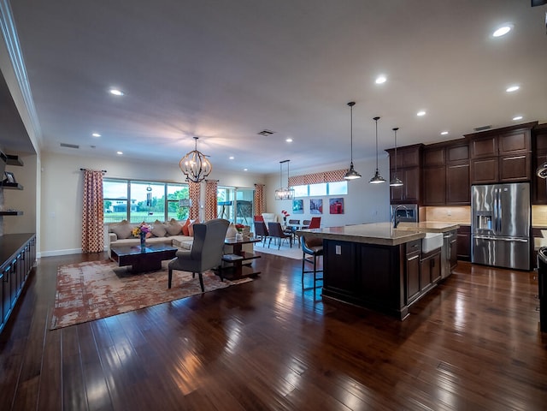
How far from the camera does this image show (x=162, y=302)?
344 centimetres

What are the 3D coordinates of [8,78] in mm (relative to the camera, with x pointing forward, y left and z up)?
(2541, 2672, 1278)

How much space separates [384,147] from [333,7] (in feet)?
17.5

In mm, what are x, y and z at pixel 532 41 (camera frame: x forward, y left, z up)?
(2426, -2493, 1573)

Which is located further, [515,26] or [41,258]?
[41,258]

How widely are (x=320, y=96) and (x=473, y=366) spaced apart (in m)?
3.39

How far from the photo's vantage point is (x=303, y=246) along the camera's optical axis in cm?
408

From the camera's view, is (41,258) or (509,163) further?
(41,258)

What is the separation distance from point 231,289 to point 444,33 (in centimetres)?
406

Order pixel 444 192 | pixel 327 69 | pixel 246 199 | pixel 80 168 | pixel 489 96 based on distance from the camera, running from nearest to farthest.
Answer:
pixel 327 69 < pixel 489 96 < pixel 444 192 < pixel 80 168 < pixel 246 199

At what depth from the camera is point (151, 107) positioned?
3.95 m

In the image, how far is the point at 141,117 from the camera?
440 cm

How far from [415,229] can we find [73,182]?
8737mm

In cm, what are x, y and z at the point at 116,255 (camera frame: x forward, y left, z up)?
(485, 301, -96)

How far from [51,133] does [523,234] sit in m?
9.81

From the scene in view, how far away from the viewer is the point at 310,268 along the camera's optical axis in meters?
5.41

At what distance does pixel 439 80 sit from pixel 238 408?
3976 mm

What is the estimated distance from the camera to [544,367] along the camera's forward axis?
203 cm

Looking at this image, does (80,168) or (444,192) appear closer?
(444,192)

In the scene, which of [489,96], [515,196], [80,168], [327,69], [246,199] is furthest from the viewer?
[246,199]

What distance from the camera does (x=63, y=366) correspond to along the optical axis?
2.06m

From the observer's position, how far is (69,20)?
2148 millimetres

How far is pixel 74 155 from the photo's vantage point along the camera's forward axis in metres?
7.31
